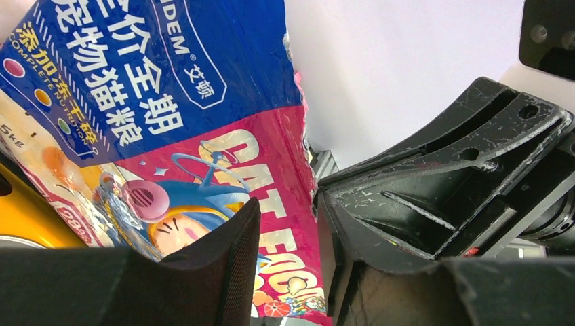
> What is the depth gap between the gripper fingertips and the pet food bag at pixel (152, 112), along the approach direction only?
In the gripper's forward direction, the gap from the tips to the pet food bag at pixel (152, 112) measures 4.3 cm.
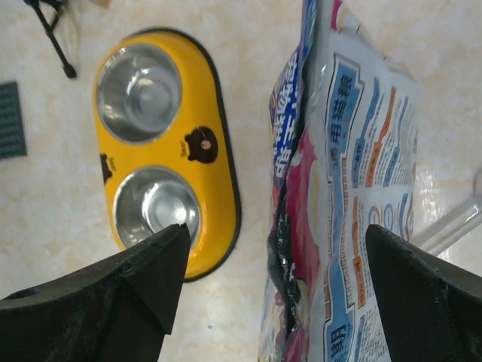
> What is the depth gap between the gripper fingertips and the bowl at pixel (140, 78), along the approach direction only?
In the gripper's forward direction, the gap from the tips to the bowl at pixel (140, 78) measures 35.2 cm.
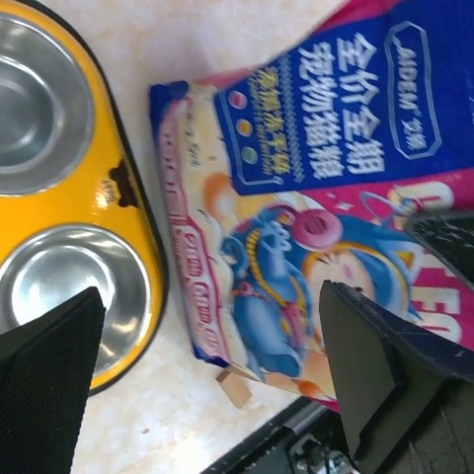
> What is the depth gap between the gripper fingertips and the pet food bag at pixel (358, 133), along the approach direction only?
In the gripper's forward direction, the gap from the tips to the pet food bag at pixel (358, 133) measures 13.5 cm.
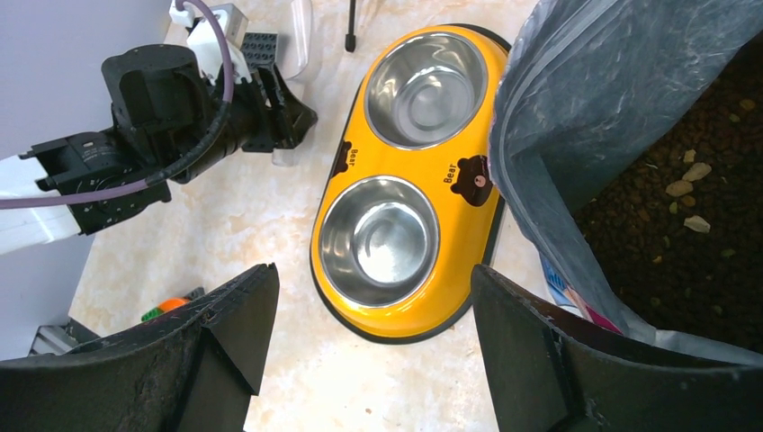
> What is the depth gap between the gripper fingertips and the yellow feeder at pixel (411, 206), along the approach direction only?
In the gripper's forward direction, the gap from the tips to the yellow feeder at pixel (411, 206) measures 20.5 cm.
